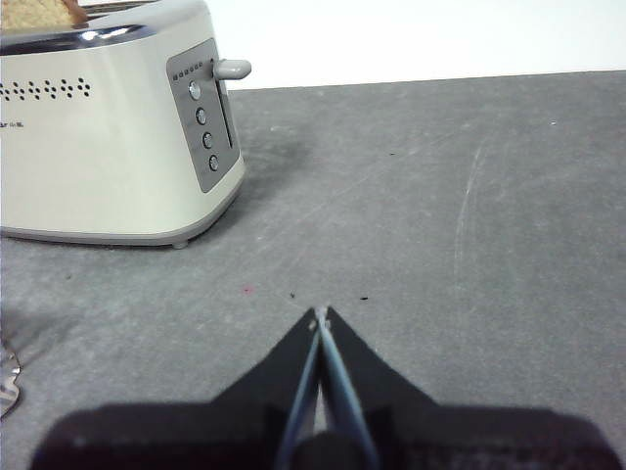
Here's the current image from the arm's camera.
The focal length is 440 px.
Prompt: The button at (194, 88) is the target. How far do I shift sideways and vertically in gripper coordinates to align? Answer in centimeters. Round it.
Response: 10 cm to the left, 5 cm up

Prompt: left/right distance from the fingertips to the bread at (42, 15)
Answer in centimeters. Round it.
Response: 21 cm to the left

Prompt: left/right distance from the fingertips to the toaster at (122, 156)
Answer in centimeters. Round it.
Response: 15 cm to the left

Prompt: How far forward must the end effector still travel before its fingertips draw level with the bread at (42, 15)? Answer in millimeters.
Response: 261 mm

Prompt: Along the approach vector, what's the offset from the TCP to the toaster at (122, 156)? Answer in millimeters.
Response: 219 mm

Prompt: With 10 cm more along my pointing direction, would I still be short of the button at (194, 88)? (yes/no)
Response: yes

